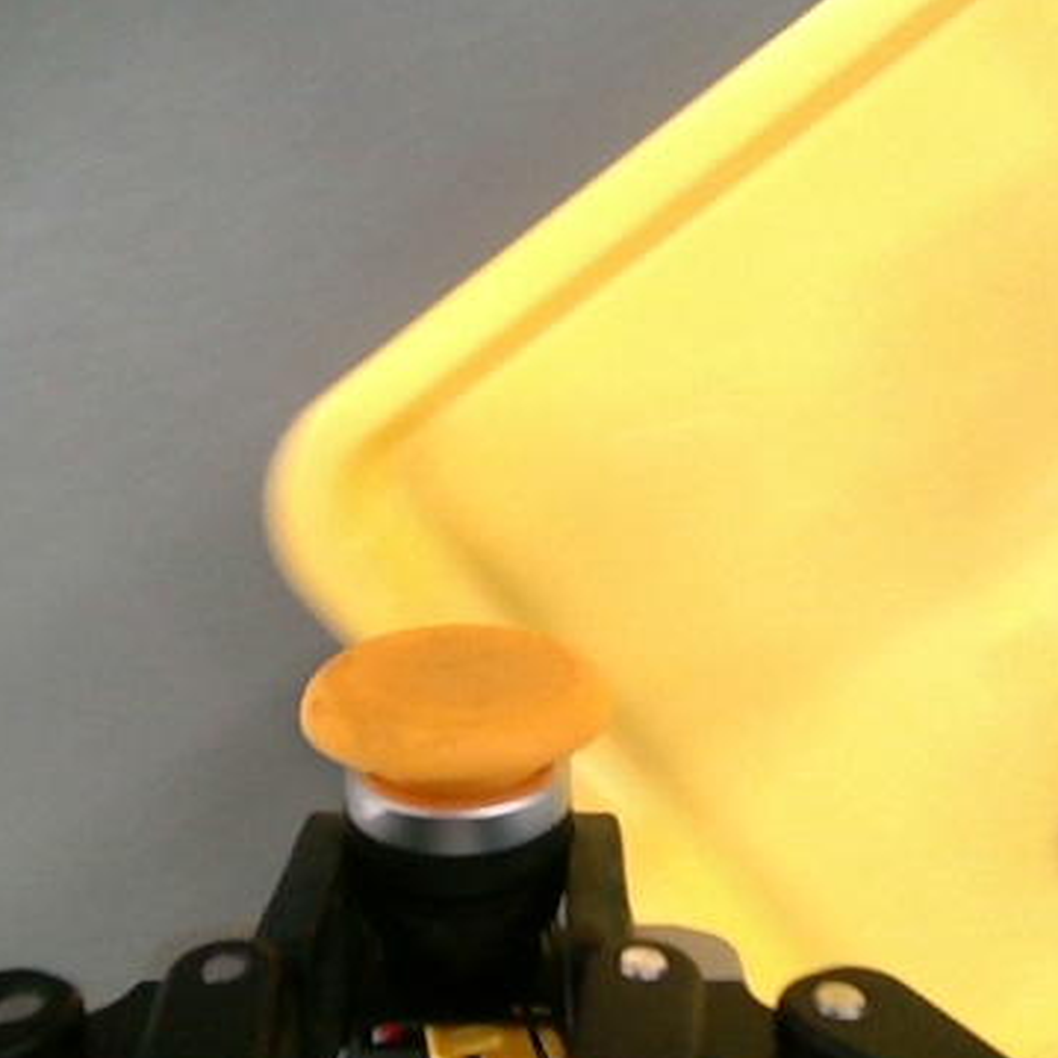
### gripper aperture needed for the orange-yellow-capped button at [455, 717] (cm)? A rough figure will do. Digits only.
4

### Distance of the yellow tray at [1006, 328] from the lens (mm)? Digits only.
288

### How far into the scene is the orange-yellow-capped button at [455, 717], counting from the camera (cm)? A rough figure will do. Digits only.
14

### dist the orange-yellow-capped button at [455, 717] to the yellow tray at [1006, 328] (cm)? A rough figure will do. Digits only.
21

